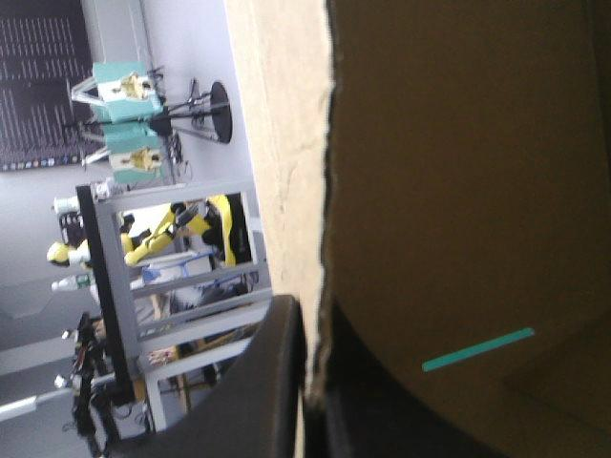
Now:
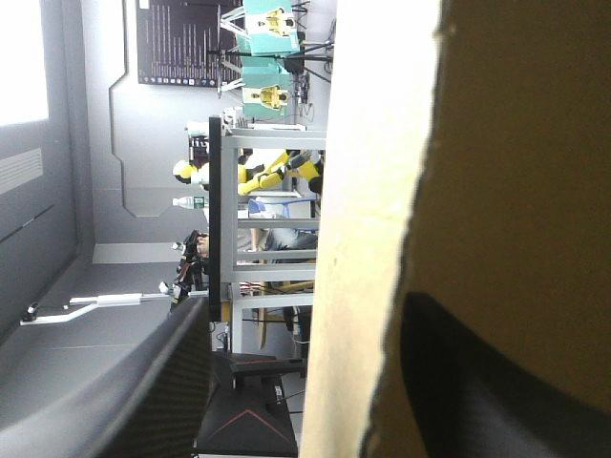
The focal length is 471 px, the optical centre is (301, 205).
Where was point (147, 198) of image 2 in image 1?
[23, 297]
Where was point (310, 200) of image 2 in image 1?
[208, 255]
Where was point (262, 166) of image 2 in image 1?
[147, 231]
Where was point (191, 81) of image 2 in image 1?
[50, 161]
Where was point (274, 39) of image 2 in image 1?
[133, 104]
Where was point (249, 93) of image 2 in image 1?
[118, 159]
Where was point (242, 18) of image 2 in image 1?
[94, 88]
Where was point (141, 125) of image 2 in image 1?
[0, 218]
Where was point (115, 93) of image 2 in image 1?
out of view
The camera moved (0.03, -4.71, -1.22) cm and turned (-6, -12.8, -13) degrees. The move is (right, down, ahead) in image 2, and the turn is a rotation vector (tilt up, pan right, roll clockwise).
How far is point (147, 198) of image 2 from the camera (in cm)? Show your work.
In image 1: (23, 297)
Lens distortion: small
With the camera's turn undone = (23, 297) rotated by (6, 12.8, 13) degrees = (145, 194)
Disparity in y = 194 − 198 = -4 px, too small to triangulate
Depth ≈ 548.1 cm
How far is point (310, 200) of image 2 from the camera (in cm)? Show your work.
In image 1: (208, 255)
Lens distortion: small
With the camera's turn undone = (208, 255) rotated by (6, 12.8, 13) degrees = (311, 195)
Disparity in y = 195 − 200 = -5 px, too small to triangulate
Depth ≈ 472.0 cm
